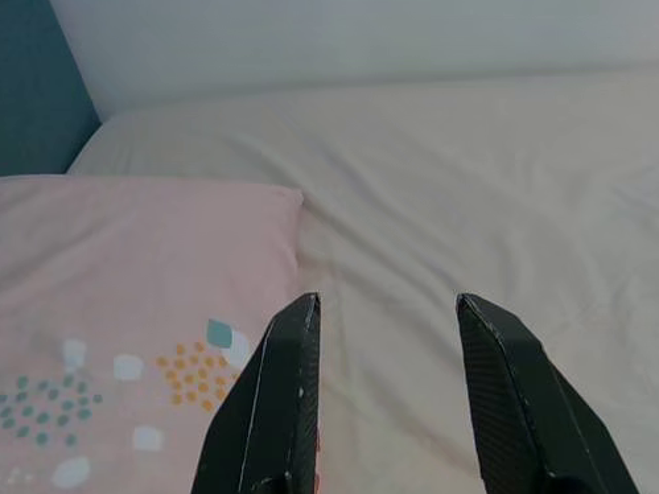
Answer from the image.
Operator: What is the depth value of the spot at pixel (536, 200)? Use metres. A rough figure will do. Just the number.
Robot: 0.65
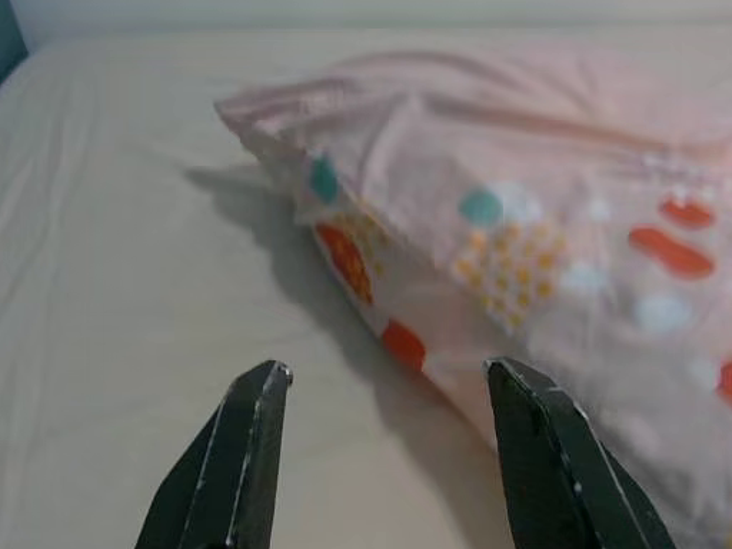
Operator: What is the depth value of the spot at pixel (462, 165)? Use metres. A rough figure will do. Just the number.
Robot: 0.34
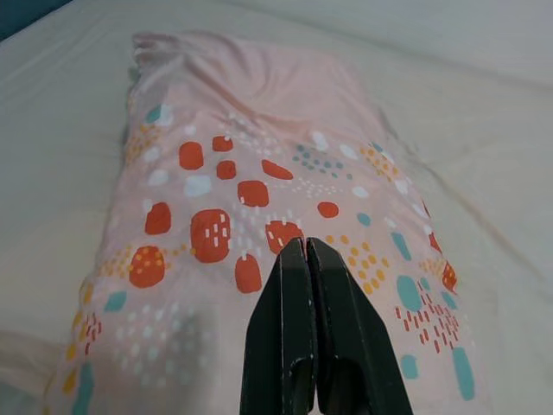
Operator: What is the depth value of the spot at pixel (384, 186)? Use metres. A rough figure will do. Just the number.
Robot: 0.37
